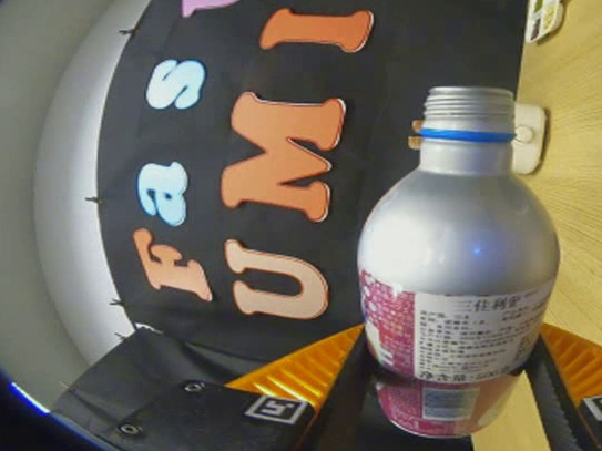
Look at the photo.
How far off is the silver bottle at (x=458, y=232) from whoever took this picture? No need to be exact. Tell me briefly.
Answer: The silver bottle at (x=458, y=232) sits 4 inches from the camera.
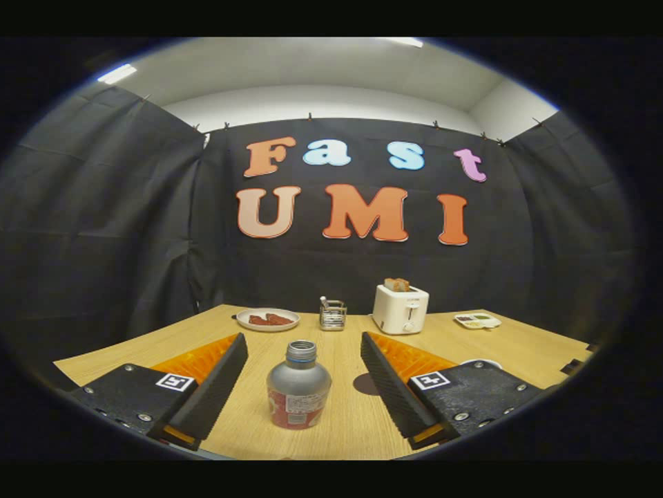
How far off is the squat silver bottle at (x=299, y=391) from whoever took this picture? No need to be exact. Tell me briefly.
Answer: The squat silver bottle at (x=299, y=391) sits 8 inches from the camera.
